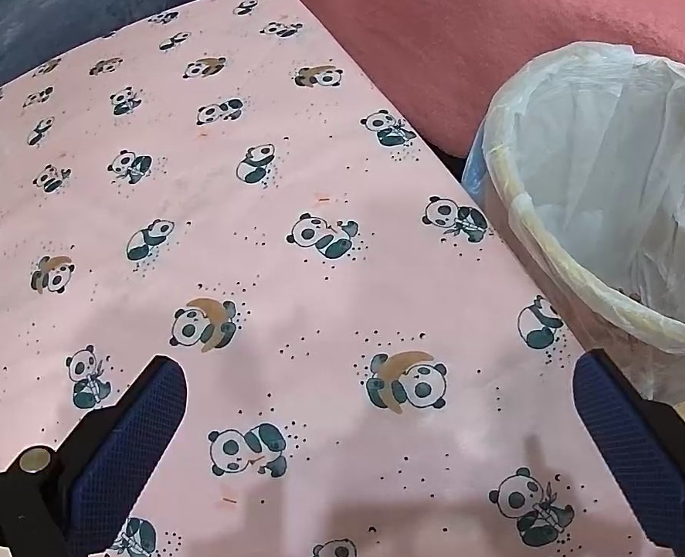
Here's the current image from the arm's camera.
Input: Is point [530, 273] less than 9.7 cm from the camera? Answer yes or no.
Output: No.
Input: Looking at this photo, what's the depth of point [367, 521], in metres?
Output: Roughly 0.173 m.
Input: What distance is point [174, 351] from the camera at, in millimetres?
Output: Maybe 219 mm.
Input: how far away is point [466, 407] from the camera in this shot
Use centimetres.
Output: I'd say 19.1 cm.
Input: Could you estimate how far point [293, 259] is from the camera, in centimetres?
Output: Point [293, 259] sits about 23.9 cm away.
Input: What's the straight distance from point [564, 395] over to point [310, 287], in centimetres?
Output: Somewhere around 12.8 cm.
